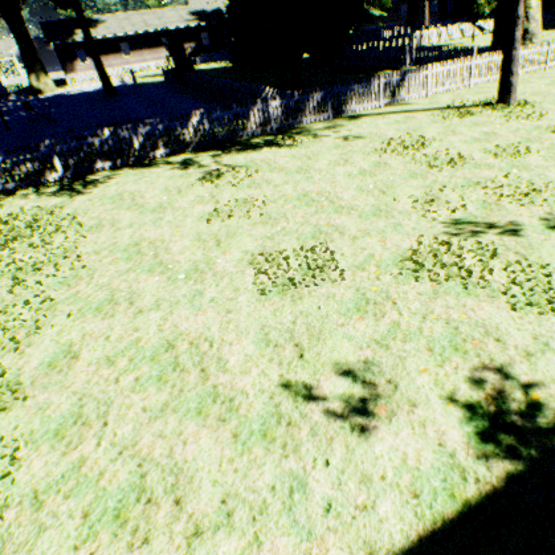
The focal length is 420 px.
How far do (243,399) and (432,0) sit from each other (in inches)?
3316

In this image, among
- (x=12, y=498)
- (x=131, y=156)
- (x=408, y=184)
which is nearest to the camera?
(x=12, y=498)

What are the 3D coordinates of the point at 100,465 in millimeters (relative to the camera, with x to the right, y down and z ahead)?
(-1804, 1957, 4579)

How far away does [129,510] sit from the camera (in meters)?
4.06

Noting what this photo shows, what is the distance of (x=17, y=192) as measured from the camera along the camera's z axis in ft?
48.2

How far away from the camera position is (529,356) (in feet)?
15.3

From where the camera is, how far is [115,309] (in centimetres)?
728

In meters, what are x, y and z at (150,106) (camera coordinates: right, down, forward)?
(-7.92, -10.87, 28.58)

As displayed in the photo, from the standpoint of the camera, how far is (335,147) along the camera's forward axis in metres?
13.8

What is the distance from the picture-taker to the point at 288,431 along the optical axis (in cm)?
446

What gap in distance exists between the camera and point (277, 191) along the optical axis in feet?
36.1

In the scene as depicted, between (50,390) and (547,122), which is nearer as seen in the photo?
(50,390)

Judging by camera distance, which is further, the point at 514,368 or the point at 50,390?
the point at 50,390

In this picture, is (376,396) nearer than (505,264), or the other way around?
(376,396)

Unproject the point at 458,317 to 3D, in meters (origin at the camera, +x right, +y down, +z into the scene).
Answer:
(2.48, 0.55, 5.49)

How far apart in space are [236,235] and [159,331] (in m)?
3.20

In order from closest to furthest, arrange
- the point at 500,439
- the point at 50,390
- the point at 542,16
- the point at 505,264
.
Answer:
1. the point at 500,439
2. the point at 50,390
3. the point at 505,264
4. the point at 542,16

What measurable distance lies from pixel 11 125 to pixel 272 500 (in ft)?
108

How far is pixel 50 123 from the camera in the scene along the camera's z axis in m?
27.7

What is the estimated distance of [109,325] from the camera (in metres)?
6.89

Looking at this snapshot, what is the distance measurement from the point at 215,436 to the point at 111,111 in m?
28.8

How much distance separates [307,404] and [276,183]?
25.9 ft

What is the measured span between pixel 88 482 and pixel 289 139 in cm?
1335
